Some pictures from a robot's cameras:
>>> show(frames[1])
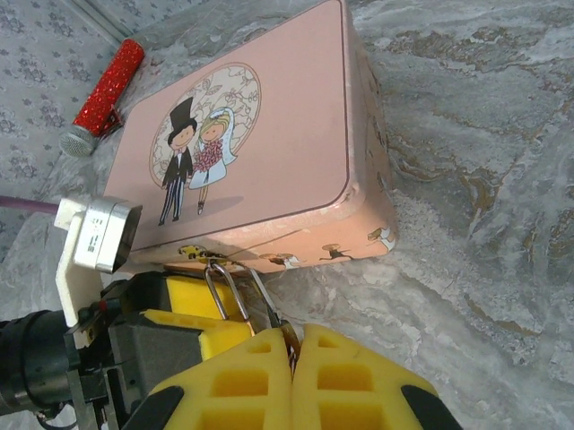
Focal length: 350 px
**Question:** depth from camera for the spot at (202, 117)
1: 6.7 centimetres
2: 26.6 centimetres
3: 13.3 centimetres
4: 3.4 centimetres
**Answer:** 2

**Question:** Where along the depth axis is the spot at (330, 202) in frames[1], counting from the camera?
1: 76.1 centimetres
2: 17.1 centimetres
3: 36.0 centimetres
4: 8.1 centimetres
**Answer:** 2

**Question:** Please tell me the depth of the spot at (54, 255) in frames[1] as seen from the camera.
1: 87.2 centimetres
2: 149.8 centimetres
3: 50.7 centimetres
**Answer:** 3

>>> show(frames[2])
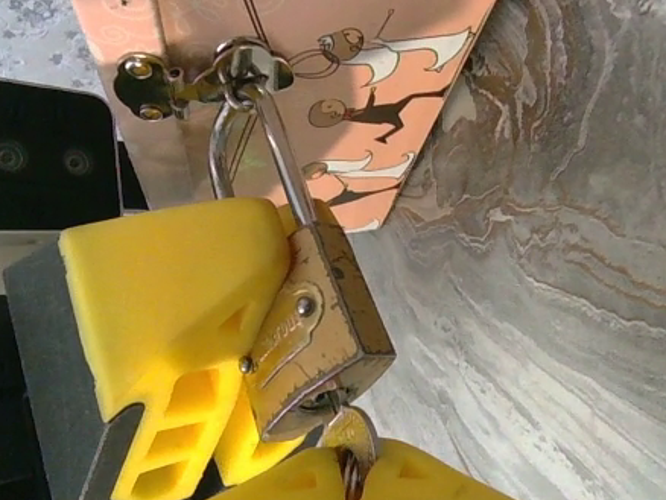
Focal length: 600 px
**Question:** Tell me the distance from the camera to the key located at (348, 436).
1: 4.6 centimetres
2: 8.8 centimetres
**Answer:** 2

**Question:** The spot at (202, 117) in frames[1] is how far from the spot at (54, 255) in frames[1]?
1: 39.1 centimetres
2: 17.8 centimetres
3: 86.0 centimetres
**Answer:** 1

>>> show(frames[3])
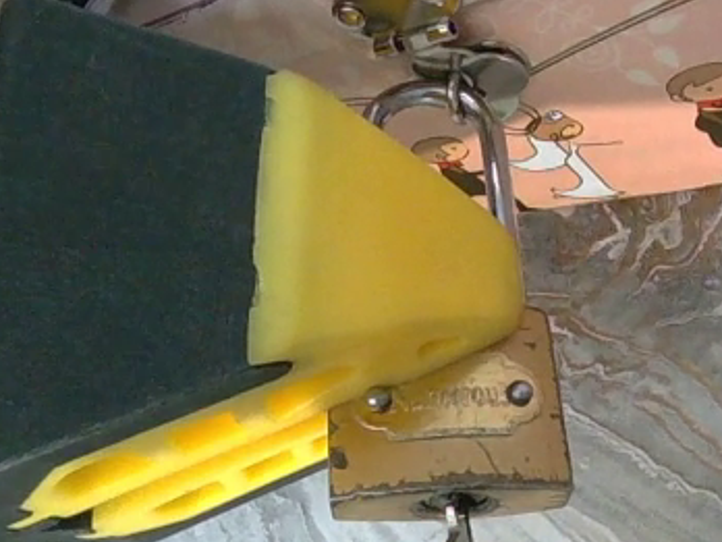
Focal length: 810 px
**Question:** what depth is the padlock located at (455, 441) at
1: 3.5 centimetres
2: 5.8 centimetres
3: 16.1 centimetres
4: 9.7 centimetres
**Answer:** 4

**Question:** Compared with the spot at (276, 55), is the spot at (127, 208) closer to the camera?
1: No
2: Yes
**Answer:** 2

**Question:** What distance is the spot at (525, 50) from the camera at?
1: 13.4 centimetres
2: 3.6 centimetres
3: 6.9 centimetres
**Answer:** 1

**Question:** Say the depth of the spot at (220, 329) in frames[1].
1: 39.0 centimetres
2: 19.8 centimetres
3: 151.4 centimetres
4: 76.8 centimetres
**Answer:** 2

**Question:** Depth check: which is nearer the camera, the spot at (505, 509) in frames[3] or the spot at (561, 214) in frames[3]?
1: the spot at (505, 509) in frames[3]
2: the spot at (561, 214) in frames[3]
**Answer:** 1

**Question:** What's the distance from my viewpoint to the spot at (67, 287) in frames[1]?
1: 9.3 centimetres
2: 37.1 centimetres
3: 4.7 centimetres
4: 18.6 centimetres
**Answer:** 4

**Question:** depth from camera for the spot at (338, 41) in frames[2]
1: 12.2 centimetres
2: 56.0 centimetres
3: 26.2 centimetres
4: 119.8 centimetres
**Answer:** 1

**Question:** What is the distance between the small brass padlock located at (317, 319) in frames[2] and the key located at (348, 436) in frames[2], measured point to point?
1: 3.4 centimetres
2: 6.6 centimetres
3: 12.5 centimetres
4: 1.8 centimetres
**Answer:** 4

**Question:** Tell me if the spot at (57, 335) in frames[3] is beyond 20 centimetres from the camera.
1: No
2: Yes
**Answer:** 1

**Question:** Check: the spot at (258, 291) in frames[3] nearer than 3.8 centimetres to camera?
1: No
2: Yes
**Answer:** 1

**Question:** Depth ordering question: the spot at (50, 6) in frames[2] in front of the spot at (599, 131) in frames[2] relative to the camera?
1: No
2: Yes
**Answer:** 1

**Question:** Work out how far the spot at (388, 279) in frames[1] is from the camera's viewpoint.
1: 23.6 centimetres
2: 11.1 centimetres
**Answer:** 1

